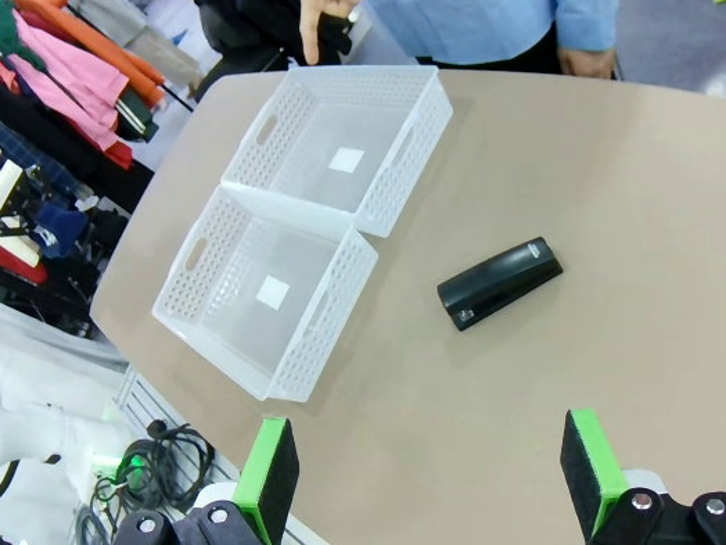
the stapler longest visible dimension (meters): 0.11
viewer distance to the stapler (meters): 0.46
